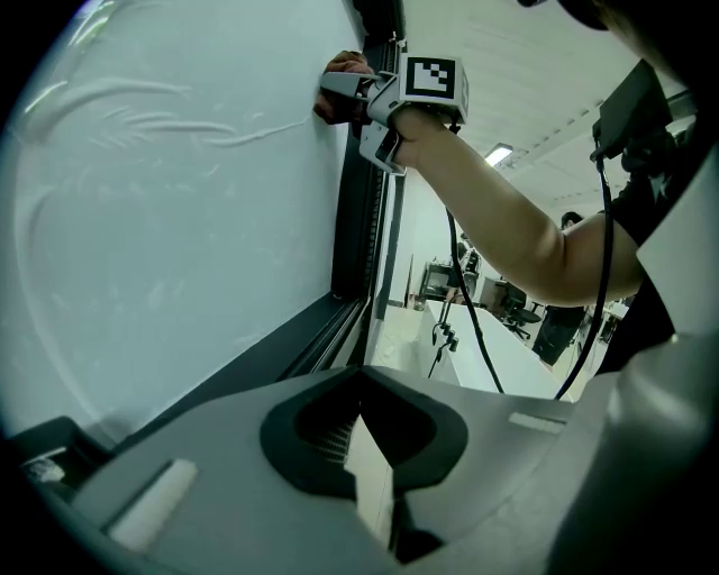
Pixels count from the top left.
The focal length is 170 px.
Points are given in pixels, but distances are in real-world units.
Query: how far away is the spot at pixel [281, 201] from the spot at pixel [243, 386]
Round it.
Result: About 0.19 m apart.
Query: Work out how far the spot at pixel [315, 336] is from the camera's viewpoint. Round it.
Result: The spot at pixel [315, 336] sits about 0.21 m away.
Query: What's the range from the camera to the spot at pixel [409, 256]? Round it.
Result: Looks like 3.20 m.
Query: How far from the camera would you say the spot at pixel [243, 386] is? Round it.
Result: Approximately 0.11 m.
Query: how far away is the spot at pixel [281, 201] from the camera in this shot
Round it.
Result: The spot at pixel [281, 201] sits about 0.17 m away.
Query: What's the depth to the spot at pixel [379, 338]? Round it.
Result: The depth is 1.99 m.
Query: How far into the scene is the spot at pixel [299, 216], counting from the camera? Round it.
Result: 0.21 m from the camera.
